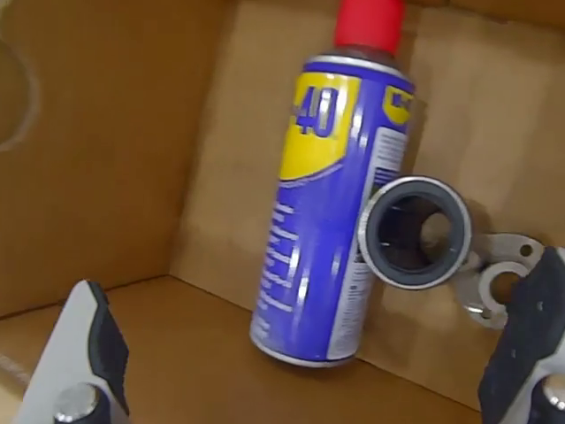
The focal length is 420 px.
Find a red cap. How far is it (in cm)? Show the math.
Position in the image: (370, 16)
Endpoints: (338, 15), (400, 24)
Size in the image = sqrt((400 - 338)^2 + (24 - 15)^2) = 63 px
Real size: about 3.3 cm
Distance from the camera = focal length * real size / size in the image = 420 * 3.3 / 63 = 22.0 cm
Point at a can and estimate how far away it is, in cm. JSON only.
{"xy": [347, 129], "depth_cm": 20.0}
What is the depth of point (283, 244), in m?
0.221
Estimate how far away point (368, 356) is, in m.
0.277
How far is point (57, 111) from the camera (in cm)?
19.7
